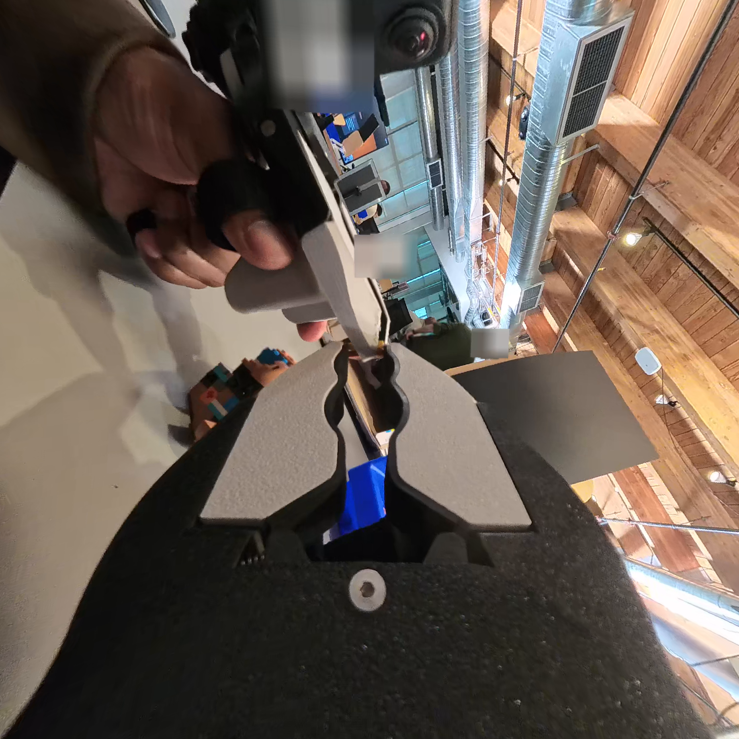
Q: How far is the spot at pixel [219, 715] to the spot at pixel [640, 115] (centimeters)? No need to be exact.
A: 414 cm
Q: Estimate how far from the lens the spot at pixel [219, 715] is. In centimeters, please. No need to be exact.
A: 4 cm
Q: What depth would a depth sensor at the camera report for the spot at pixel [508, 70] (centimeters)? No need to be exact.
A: 418 cm
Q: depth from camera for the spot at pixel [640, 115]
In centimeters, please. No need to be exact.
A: 270 cm
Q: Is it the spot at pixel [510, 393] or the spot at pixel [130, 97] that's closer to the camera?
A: the spot at pixel [130, 97]
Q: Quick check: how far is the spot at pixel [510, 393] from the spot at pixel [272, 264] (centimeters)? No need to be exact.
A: 71 cm
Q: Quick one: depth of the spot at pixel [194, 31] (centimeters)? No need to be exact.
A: 15 cm
